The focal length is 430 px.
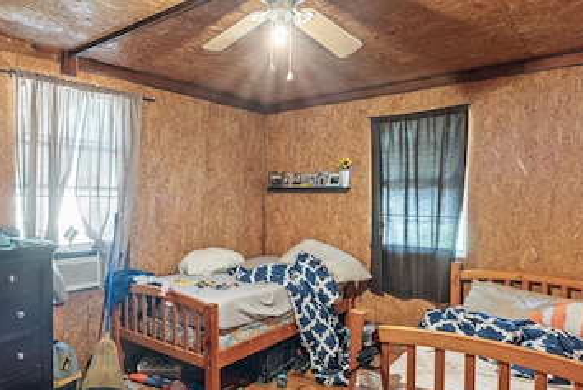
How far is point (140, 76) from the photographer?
3.40 m

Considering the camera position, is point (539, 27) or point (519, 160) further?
point (519, 160)

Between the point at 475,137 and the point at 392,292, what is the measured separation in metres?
1.46

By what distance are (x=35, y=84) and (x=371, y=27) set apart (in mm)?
2193

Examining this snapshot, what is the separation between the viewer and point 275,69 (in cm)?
351

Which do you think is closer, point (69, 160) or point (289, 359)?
point (69, 160)

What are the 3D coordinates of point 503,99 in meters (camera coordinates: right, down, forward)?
(1.56, -0.74, 3.72)

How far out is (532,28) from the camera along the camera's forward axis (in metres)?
2.95

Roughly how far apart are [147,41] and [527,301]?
3058mm

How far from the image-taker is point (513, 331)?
109 inches

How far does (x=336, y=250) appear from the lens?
4.16 m

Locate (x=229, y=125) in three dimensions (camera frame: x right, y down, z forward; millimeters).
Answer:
(-662, -704, 4351)

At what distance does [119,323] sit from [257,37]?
7.51ft

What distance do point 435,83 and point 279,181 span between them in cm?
172

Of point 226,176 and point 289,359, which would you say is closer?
point 289,359

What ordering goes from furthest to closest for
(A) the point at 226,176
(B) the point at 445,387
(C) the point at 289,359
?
(A) the point at 226,176 > (C) the point at 289,359 > (B) the point at 445,387

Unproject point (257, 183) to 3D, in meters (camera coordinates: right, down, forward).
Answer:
(-0.41, -0.13, 4.74)

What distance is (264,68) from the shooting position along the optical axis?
11.4ft

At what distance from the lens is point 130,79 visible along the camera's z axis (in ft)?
10.9

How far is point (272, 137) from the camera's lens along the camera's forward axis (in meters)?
4.80

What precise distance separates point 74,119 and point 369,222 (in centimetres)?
273

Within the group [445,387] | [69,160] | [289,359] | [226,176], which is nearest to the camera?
[445,387]

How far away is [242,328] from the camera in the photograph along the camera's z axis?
9.58 ft
